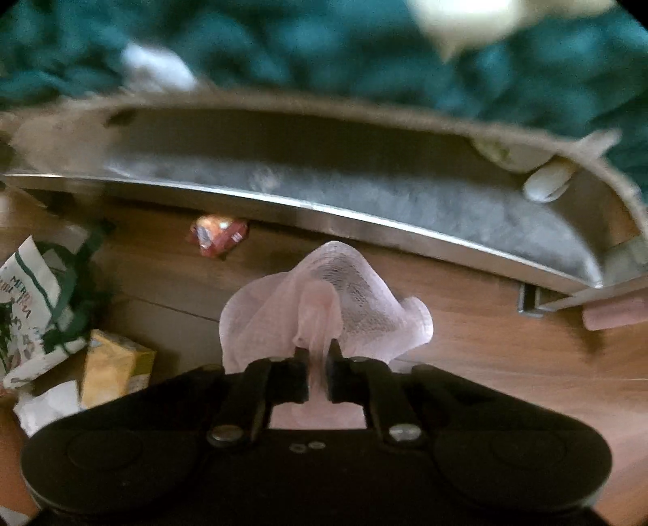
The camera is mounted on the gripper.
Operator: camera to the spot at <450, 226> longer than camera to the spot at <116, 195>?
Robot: no
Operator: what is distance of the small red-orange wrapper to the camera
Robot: 24.0 centimetres
